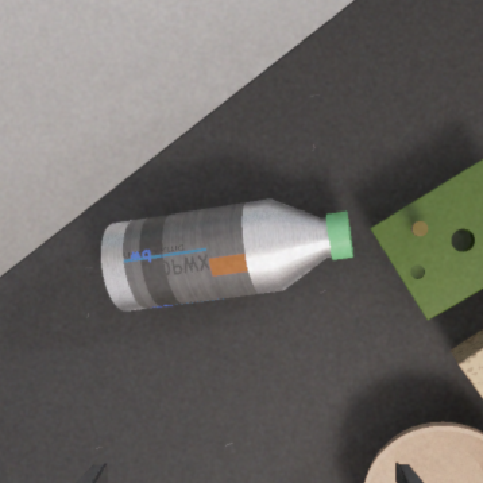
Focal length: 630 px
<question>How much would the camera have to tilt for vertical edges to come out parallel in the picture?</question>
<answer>78 deg</answer>
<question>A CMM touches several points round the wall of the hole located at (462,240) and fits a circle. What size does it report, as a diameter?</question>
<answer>1.4 cm</answer>
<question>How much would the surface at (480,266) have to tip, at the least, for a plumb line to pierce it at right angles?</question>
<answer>0 deg</answer>
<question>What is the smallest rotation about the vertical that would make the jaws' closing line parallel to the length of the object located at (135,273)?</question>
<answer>8 deg</answer>
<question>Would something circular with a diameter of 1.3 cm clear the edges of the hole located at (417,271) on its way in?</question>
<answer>no</answer>
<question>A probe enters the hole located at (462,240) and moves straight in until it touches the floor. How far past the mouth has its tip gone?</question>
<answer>1.8 cm</answer>
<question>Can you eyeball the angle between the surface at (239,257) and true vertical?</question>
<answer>82 deg</answer>
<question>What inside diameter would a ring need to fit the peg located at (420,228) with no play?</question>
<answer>0.9 cm</answer>
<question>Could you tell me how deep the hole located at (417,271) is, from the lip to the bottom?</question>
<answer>0.4 cm</answer>
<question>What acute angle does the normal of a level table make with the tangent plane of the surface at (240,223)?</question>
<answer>57 deg</answer>
